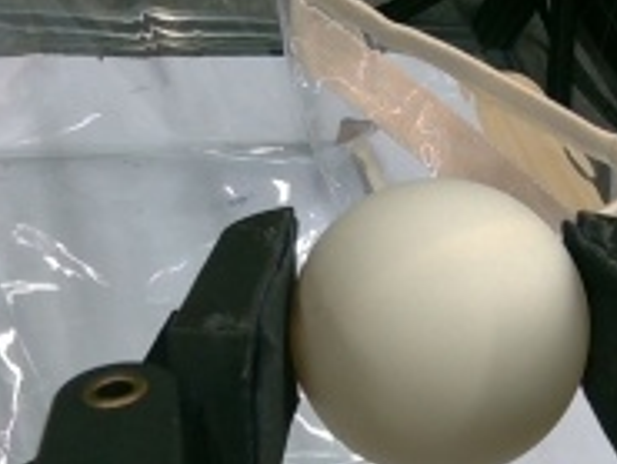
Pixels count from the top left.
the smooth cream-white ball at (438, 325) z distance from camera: 82 mm
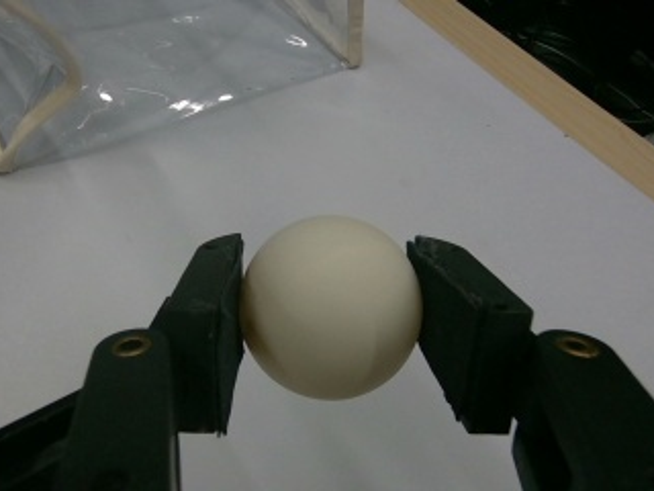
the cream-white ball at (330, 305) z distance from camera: 79 mm
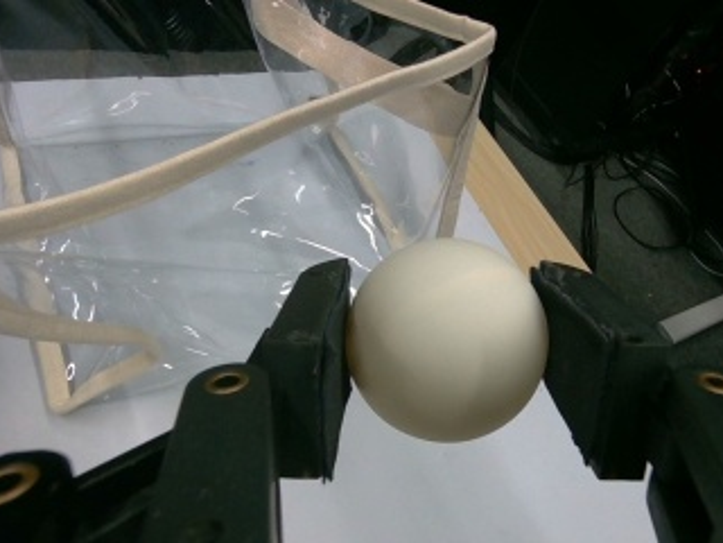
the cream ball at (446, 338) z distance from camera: 80 mm
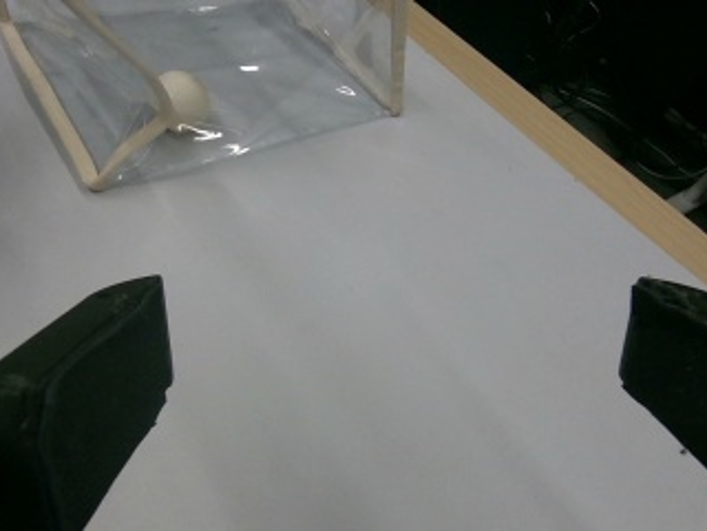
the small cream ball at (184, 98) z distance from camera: 317 mm
